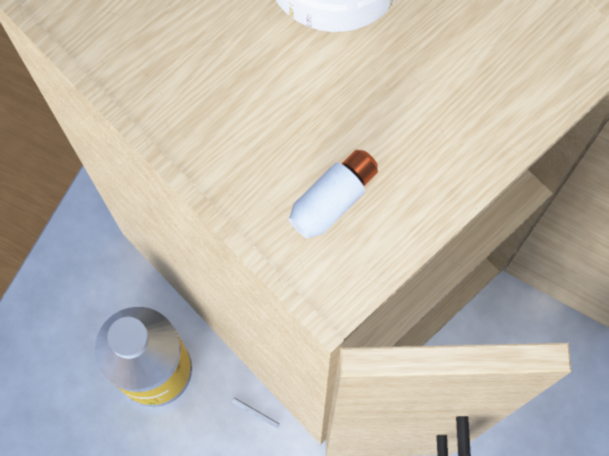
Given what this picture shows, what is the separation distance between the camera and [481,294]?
1083 mm

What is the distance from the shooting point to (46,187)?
1836 millimetres

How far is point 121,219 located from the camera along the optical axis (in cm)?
99.5

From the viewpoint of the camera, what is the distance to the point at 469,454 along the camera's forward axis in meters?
0.740

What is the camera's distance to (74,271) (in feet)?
3.575

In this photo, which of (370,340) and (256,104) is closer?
(256,104)

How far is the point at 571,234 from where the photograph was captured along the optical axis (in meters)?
0.910

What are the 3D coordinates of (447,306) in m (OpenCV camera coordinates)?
(0.129, 0.070, 1.071)

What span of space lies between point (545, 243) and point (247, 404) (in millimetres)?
300

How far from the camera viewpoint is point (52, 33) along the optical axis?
0.616 meters

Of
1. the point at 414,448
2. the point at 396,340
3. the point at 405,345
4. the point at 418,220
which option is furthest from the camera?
the point at 405,345

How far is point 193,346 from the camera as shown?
1071mm

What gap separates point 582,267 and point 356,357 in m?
0.442

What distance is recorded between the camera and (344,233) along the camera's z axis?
587 mm

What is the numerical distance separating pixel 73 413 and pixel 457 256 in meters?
0.409

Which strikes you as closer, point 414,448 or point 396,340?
point 396,340

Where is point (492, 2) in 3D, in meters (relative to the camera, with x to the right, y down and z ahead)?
(0.098, -0.117, 0.620)

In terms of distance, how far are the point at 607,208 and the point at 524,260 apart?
0.204 meters

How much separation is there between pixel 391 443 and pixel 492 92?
0.392 m

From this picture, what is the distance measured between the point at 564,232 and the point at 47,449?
1.592 feet

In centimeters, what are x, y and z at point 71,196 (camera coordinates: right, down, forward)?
(-21.6, -3.0, 110.9)

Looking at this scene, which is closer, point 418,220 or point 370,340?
point 418,220

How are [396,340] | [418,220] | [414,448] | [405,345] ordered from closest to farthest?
[418,220]
[396,340]
[414,448]
[405,345]
